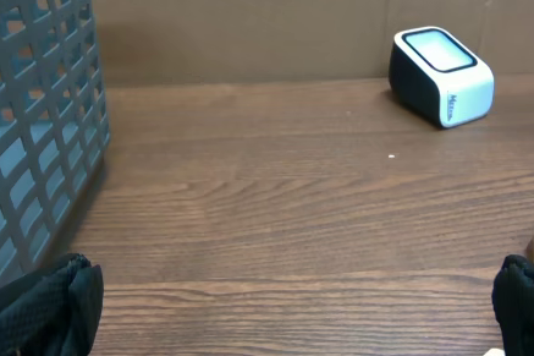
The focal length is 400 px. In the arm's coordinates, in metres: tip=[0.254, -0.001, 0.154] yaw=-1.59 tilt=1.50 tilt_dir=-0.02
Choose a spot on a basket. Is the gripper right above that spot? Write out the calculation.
Basket: pixel (1, 121)
Spot straight below the gripper: below the image
Gap right in the image ≈ -0.164 m
Gap up in the image ≈ 0.137 m
Image right, in the arm's axes = (cos(yaw), sin(yaw)) = (cos(-1.59), sin(-1.59)) = (-0.019, -1.000)
Image up, in the arm's axes = (-sin(yaw), cos(yaw)) = (1.000, -0.019)
Move = gap right * image right + gap up * image up = -0.164 * (-0.019, -1.000) + 0.137 * (1.000, -0.019) = (0.140, 0.161) m
Goal = tip + move = (0.254, -0.001) + (0.140, 0.161) = (0.394, 0.160) m
Length of the move = sqrt(0.140^2 + 0.161^2) = 0.213 m
Lined up (within 0.02 m)? 0.213 >= 0.02, so no
